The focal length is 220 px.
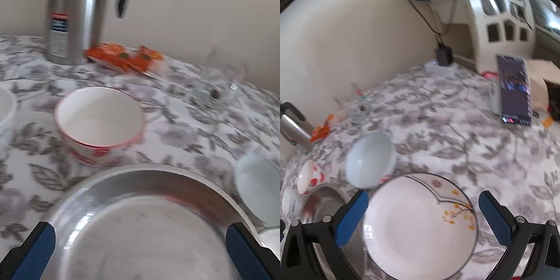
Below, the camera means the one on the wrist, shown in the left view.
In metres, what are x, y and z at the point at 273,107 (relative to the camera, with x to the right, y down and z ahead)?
(0.375, -0.101, 0.539)

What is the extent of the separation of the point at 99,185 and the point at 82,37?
12.94 inches

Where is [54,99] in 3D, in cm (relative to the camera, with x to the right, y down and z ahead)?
(-14.6, -7.2, 35.6)

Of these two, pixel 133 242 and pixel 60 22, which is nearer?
pixel 133 242

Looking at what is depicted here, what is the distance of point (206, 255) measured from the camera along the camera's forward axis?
20.8 centimetres

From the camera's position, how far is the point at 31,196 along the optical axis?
239mm

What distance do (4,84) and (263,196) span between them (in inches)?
19.48

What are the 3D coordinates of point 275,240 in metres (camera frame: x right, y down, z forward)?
(0.196, 0.138, 0.251)

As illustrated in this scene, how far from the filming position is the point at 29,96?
0.350 metres

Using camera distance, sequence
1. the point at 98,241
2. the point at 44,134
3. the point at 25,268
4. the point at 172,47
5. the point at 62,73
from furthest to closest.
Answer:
the point at 172,47 > the point at 62,73 > the point at 44,134 > the point at 98,241 > the point at 25,268

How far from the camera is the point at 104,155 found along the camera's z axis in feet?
0.827

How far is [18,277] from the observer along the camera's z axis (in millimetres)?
61

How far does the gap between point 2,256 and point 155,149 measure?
0.839ft

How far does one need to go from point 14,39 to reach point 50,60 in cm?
18.3

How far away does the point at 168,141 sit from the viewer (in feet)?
1.143

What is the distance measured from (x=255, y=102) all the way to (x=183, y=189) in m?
0.415

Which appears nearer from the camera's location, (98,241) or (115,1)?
(98,241)

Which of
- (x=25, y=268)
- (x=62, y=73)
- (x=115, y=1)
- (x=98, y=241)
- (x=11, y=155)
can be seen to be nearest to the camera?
(x=25, y=268)

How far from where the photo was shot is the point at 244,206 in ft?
0.791

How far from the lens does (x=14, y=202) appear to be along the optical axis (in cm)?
22.9

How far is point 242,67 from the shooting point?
371 mm

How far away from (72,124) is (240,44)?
506mm

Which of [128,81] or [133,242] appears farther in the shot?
[128,81]
